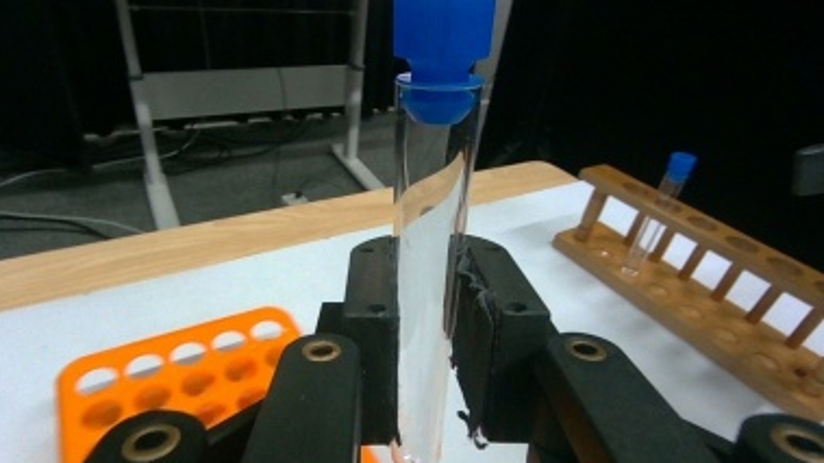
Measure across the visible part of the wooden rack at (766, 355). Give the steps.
Physical size ≈ 9.0 cm
Opposite edges: (685, 337), (739, 233)
Size in pixels = sqrt((739 - 685)^2 + (337 - 233)^2) = 117 px
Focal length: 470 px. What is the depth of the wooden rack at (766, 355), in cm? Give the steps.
Distance = focal length * physical size / size in pixels = 470 * 9.0 / 117 = 36.2 cm
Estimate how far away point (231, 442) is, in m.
0.068
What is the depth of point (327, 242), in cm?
43.8
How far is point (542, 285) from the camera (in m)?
0.420
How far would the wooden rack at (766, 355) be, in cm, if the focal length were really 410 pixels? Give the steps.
Distance = focal length * physical size / size in pixels = 410 * 9.0 / 117 = 31.5 cm
